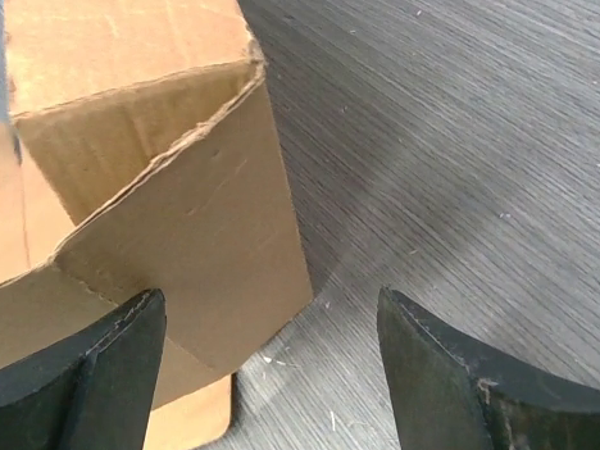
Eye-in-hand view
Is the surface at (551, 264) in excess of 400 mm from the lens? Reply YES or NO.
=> NO
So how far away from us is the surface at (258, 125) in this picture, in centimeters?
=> About 12.7 cm
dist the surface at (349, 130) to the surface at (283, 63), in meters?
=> About 0.078 m
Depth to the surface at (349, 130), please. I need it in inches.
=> About 12.0 in
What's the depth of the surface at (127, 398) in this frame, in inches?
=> About 4.4 in
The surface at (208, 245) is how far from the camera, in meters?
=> About 0.154 m
